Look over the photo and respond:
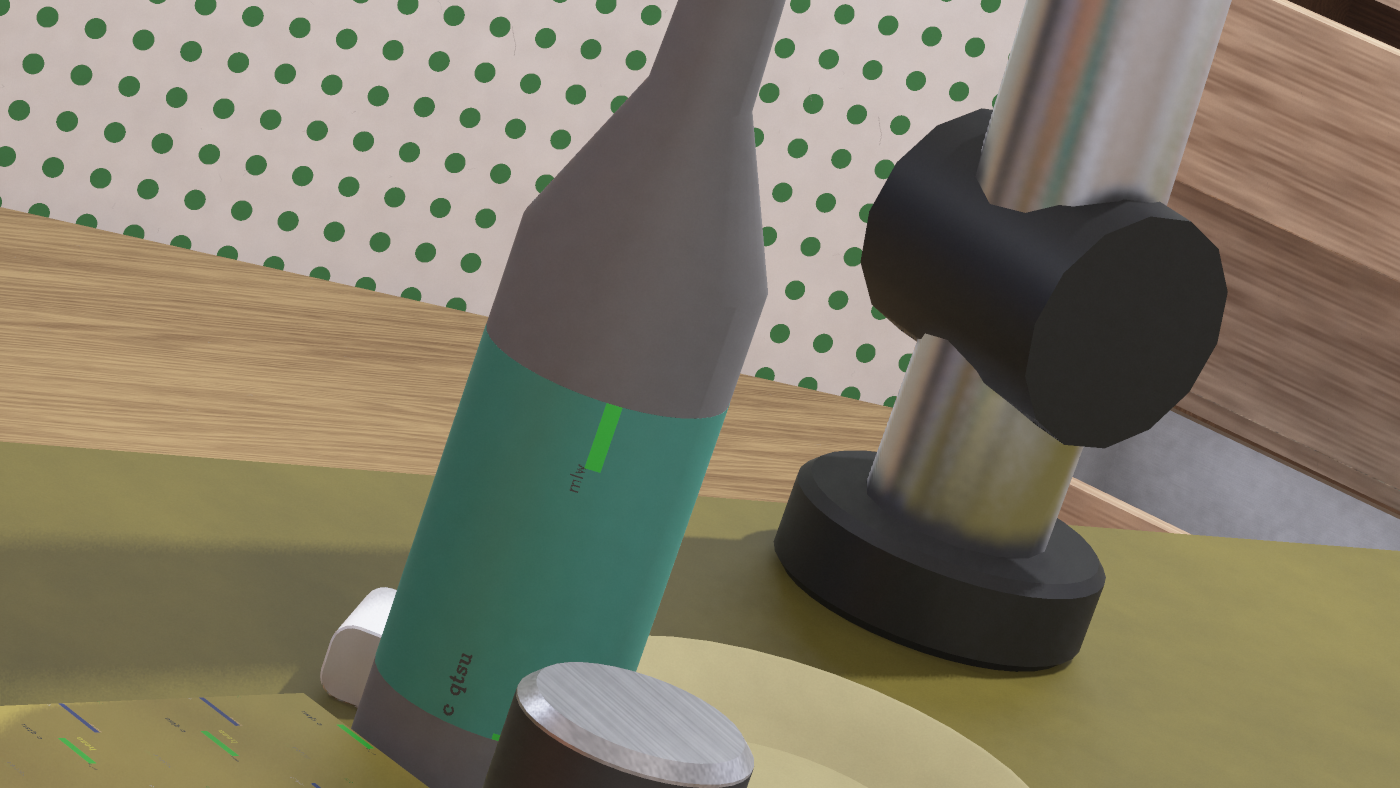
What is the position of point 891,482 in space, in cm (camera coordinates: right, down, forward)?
(6.9, 3.2, 198.8)

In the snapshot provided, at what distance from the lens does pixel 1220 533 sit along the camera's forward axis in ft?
10.95

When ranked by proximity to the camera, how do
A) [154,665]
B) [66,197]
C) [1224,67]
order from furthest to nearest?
1. [66,197]
2. [1224,67]
3. [154,665]

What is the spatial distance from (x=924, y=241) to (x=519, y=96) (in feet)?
7.78

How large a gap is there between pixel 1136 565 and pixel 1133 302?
0.23 meters

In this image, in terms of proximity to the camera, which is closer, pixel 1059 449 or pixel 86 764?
pixel 86 764

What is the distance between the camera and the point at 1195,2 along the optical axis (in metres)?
1.92

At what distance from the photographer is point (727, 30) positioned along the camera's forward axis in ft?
5.26

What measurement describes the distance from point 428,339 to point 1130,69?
238.6 centimetres

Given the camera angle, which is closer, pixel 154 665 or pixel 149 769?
pixel 149 769

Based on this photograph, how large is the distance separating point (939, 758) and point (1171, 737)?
171 mm

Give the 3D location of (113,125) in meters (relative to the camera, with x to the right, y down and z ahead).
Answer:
(-0.448, -0.205, 4.241)

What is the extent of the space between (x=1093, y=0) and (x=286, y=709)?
436 millimetres

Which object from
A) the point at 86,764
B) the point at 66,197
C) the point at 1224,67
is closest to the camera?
the point at 86,764

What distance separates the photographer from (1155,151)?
6.366 ft

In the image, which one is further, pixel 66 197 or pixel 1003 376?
pixel 66 197

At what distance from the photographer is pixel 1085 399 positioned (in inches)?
76.86

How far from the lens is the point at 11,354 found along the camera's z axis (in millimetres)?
3932

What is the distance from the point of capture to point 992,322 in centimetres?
194.0

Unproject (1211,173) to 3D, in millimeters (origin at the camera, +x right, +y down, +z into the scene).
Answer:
(288, -124, 3127)

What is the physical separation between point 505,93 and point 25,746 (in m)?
2.78

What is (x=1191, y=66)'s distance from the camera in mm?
1932

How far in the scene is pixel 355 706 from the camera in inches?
68.67
